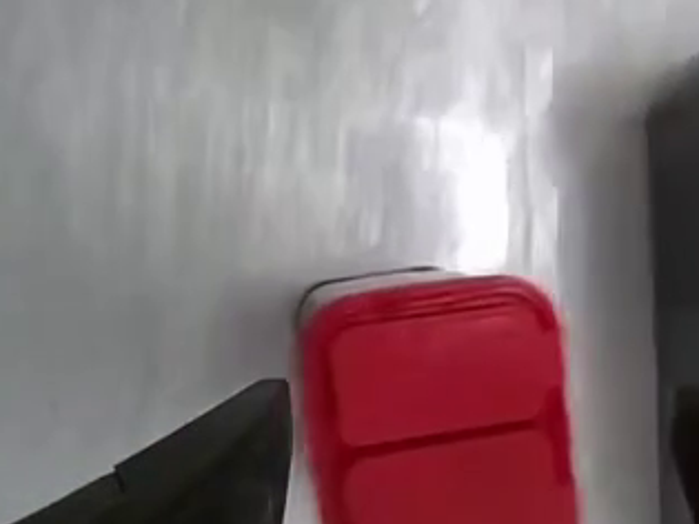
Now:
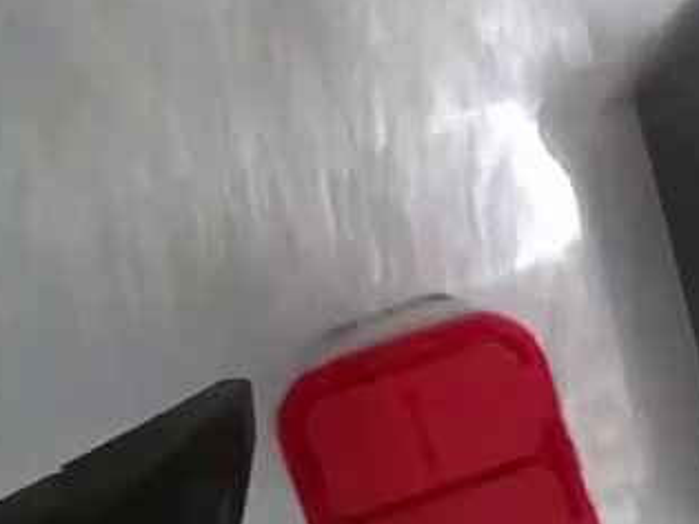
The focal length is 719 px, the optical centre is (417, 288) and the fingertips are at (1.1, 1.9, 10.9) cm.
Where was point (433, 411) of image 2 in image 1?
[452, 360]
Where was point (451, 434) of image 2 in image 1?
[464, 385]
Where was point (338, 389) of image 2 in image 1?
[368, 321]
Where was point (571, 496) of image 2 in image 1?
[559, 463]
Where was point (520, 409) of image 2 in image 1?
[530, 373]
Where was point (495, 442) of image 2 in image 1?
[502, 401]
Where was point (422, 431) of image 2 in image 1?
[438, 377]
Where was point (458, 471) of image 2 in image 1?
[462, 421]
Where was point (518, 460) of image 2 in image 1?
[518, 422]
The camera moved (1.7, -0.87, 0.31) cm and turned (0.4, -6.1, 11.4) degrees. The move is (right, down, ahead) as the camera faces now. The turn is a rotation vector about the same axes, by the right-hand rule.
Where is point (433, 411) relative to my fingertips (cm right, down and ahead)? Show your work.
Same point in image 1: (452, 360)
Lens distortion: small
Corrected for the turn = (452, 360) rotated by (-0.4, 6.1, -11.4) degrees = (543, 350)
Parallax in x = 543 - 433 = 110 px
Pixels from centre = 543 - 417 = 126 px
Depth = (focal length * move right - pixels from centre * move ahead) / parallax = (719 * 1.7 - 126 * 0.31) / 110 = (1222.3 - 39.06) / 110 = 1183.24 / 110 = 10.8 cm
Right of the camera = (x - centre x) * depth / focal length = (433 - 417) * 10.8 / 719 = 0.2 cm
Down from the camera = (y - centre y) * depth / focal length = (411 - 288) * 10.8 / 719 = 1.8 cm
Offset = (right, down, depth) - fingertips = (0.2, 1.8, 10.8) - (1.1, 1.9, 10.9) = (-0.9, -0.1, -0.1) cm
Would closing now pinch that exact spot? yes
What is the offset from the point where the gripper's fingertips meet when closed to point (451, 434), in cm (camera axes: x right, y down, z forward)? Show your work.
Same point in image 1: (464, 385)
Lens distortion: small
Corrected for the turn = (464, 385) rotated by (-0.4, 6.1, -11.4) degrees = (560, 372)
Parallax in x = 560 - 451 = 109 px
Pixels from centre = 560 - 417 = 143 px
Depth = (focal length * move right - pixels from centre * move ahead) / parallax = (719 * 1.7 - 143 * 0.31) / 109 = (1222.3 - 44.33) / 109 = 1177.97 / 109 = 10.8 cm
Right of the camera = (x - centre x) * depth / focal length = (451 - 417) * 10.8 / 719 = 0.5 cm
Down from the camera = (y - centre y) * depth / focal length = (434 - 288) * 10.8 / 719 = 2.2 cm
Offset = (right, down, depth) - fingertips = (0.5, 2.2, 10.8) - (1.1, 1.9, 10.9) = (-0.6, 0.3, -0.1) cm
Would closing now pinch that exact spot? yes
